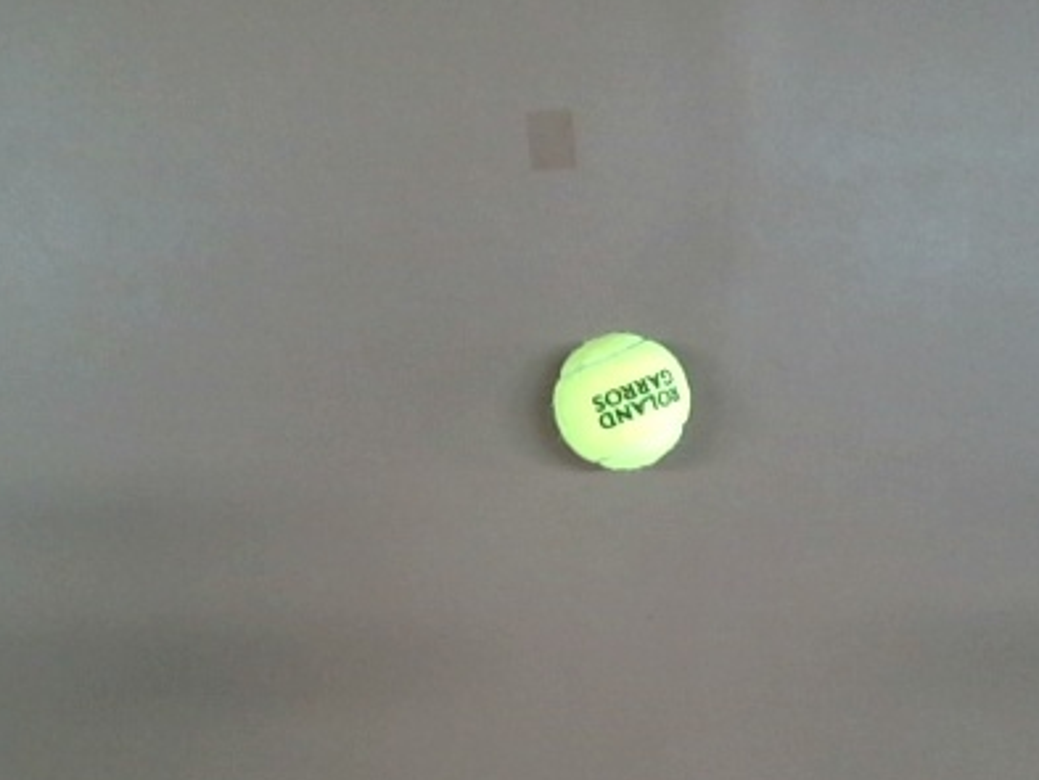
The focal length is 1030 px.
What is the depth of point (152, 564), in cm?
56.0
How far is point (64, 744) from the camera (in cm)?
57.3
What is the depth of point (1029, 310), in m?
0.55
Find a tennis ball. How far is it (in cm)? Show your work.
Pixel: (619, 400)
Edge pixels: (553, 401), (688, 401)
Size in the image = 688 - 553 = 135 px
Actual size ≈ 6.6 cm
Distance = focal length · actual size / size in the image = 1030 · 6.6 / 135 = 50.4 cm
